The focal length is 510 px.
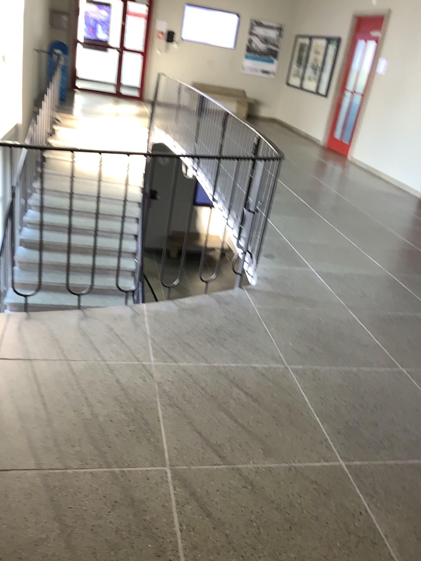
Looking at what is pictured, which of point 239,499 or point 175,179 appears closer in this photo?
point 239,499

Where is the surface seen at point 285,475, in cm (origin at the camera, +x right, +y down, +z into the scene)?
(29, 76, 201)

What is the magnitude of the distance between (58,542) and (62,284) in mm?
1492

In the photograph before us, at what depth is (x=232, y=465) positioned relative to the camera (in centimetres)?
202

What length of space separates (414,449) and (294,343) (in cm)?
87

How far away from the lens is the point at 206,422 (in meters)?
2.22

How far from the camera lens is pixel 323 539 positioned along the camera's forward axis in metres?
1.77

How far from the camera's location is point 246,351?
2.80m

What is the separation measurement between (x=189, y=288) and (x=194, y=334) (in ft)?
1.66

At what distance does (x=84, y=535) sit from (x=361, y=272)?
3.14 m

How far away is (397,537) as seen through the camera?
5.99ft

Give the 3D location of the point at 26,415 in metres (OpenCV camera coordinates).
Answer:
(-0.74, 0.54, 2.07)

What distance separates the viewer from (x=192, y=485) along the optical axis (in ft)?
6.21

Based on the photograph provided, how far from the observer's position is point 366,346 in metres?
3.06

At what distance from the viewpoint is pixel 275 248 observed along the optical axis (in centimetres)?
439

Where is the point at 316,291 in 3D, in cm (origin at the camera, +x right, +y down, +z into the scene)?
(76, 8, 369)

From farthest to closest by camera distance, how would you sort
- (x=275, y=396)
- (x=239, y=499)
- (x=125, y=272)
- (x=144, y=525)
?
(x=125, y=272), (x=275, y=396), (x=239, y=499), (x=144, y=525)

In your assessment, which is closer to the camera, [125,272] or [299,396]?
[299,396]

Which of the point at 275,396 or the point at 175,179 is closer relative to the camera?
the point at 275,396

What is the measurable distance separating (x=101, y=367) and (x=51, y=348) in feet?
0.92

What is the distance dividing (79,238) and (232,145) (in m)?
2.38

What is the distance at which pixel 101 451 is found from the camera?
6.46ft

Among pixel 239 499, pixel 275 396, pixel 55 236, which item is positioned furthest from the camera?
pixel 55 236
